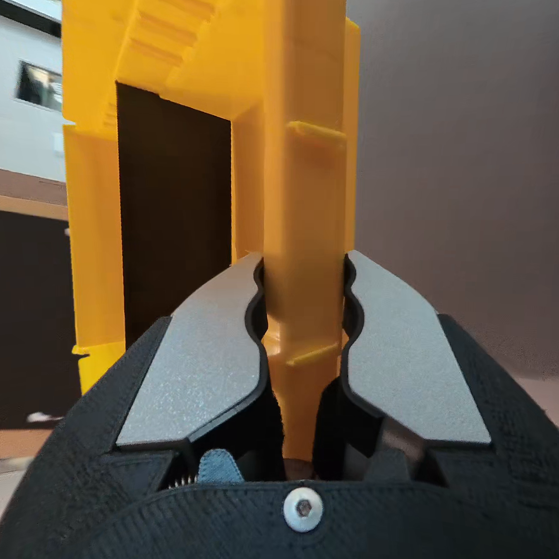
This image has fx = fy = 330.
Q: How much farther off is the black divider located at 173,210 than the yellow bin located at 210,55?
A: Approx. 5.6 centimetres.
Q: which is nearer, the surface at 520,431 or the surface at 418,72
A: The surface at 520,431.
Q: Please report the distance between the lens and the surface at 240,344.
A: Approx. 8.4 centimetres.
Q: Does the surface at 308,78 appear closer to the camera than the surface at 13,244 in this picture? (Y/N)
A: Y.
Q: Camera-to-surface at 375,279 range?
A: Approx. 10.6 centimetres.
